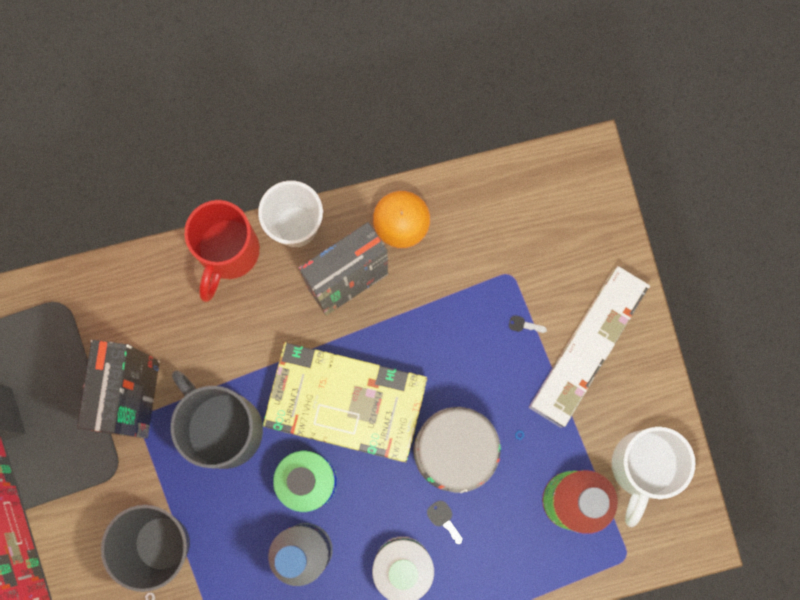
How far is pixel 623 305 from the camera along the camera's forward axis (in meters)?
1.50

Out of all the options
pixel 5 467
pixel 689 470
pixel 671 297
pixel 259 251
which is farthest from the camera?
pixel 671 297

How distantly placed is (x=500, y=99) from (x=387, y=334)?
0.86 metres

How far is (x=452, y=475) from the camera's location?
1.36 meters

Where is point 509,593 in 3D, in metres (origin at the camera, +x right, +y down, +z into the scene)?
(0.124, 0.333, 1.486)

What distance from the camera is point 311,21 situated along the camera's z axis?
7.500 feet

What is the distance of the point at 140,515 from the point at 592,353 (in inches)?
21.07

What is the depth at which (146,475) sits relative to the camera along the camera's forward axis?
1.50 meters

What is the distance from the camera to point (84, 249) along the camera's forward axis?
2229 mm

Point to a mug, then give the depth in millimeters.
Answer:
[214,426], 1507 millimeters

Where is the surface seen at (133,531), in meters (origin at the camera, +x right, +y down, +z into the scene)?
(-0.298, 0.259, 1.467)

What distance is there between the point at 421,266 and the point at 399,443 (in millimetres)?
219

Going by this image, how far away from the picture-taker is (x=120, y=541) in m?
1.43

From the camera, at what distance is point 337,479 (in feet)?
4.93

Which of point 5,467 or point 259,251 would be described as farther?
point 259,251

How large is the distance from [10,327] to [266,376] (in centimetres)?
30.1

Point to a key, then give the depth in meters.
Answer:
[523,324], 1.525 meters

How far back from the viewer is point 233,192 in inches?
88.33

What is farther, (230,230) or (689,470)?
(230,230)
